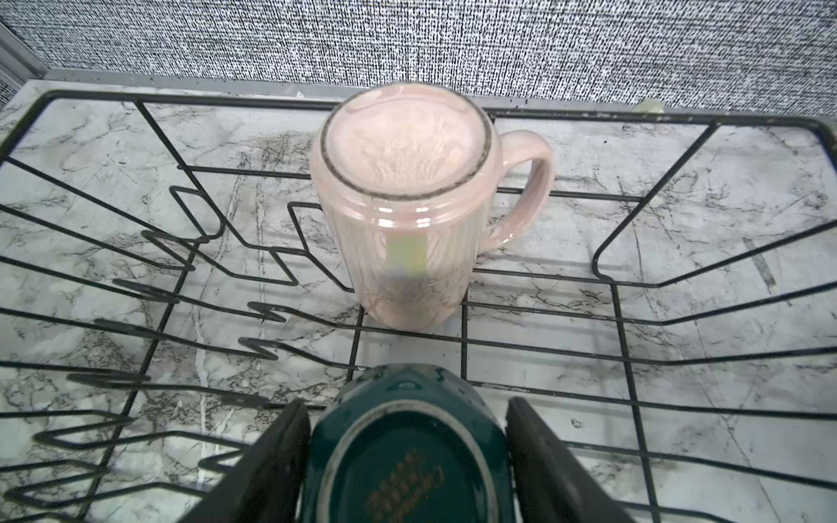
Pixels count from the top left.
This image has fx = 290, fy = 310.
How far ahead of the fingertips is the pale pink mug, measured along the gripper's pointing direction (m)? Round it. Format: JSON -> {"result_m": 0.06}
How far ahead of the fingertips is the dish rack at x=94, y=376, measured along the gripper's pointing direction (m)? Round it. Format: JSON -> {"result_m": 0.09}
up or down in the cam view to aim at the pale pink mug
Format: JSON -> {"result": "up"}
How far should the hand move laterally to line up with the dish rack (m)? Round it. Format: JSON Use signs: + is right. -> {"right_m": -0.24}
